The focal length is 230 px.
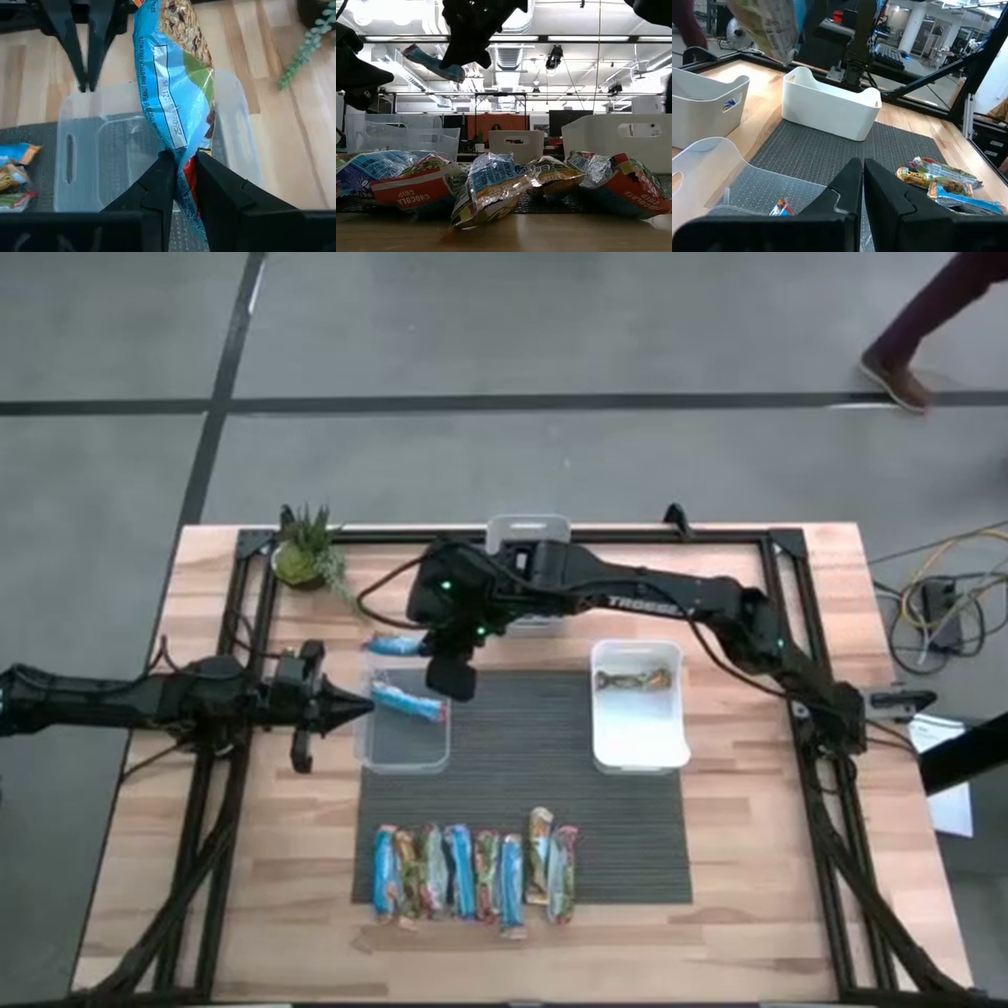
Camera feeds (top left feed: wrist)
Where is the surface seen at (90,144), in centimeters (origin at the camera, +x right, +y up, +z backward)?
(-10.7, -2.6, -32.1)

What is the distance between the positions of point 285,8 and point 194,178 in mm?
376

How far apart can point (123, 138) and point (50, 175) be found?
11.0cm

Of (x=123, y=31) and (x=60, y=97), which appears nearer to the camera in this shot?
(x=123, y=31)

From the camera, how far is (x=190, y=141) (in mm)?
97

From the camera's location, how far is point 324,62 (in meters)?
0.326

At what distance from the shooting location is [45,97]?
1.159 feet

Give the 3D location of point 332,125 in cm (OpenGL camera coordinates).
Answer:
(21.0, 0.1, -29.7)

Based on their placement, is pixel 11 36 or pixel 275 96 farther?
pixel 11 36

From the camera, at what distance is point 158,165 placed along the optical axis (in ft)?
0.289

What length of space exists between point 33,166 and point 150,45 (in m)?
0.299

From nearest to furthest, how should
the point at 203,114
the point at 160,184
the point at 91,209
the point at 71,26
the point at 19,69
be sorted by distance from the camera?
the point at 160,184, the point at 203,114, the point at 71,26, the point at 91,209, the point at 19,69

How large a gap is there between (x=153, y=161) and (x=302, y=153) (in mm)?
187

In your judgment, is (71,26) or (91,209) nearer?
(71,26)

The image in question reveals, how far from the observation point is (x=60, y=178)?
0.235 metres

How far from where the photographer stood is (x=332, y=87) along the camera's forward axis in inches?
12.31

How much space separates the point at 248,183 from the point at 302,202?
0.250 metres

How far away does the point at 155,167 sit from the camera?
0.087 metres

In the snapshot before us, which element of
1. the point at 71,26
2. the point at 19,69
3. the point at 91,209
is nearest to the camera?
the point at 71,26

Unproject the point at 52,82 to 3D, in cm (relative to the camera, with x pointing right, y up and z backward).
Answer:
(-17.9, 6.8, -36.1)

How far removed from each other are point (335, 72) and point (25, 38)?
48.6 centimetres

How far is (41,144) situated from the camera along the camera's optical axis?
0.328 metres

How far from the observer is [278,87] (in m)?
0.321
